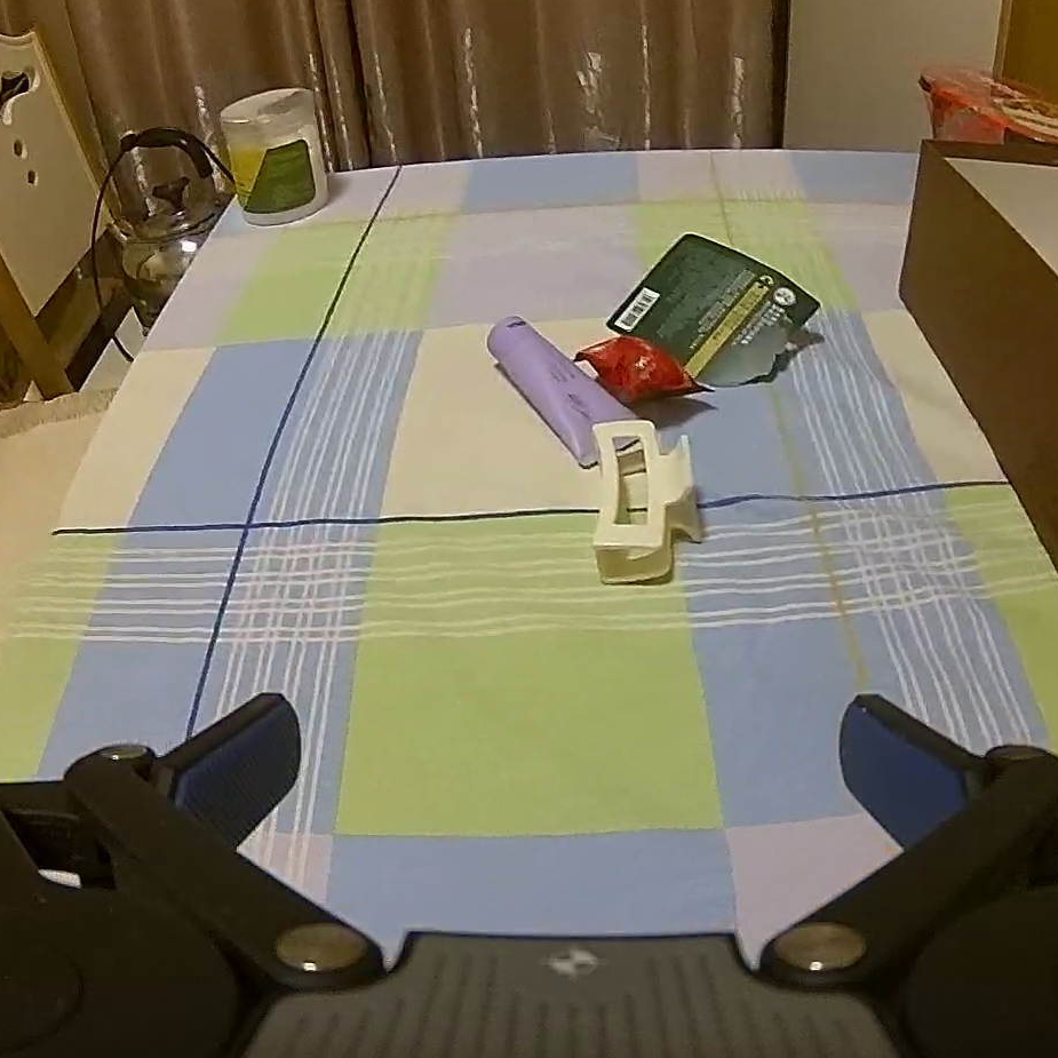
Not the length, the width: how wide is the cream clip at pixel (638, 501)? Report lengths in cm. 4.7 centimeters.
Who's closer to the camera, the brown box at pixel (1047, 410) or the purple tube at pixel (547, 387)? The brown box.
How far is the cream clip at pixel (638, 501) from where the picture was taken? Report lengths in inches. 15.6 inches.
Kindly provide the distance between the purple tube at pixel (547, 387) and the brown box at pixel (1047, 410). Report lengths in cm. 27.1 centimeters.
